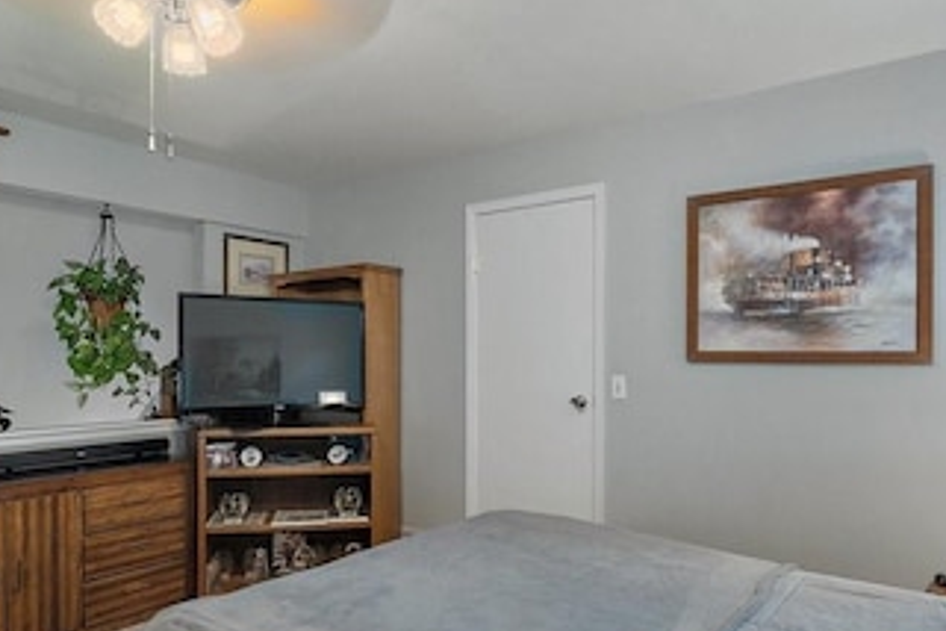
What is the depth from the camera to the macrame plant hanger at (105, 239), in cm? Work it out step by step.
Opposite edges: (111, 205), (100, 266)
Real span across the line of sight ≈ 33.4 cm
Apparent span = √((111 - 100)² + (266 - 205)²) = 62 px
Focal length ≈ 670 px
Depth = focal length × real span / apparent span = 670 × 33.4 / 62 = 360.9 cm
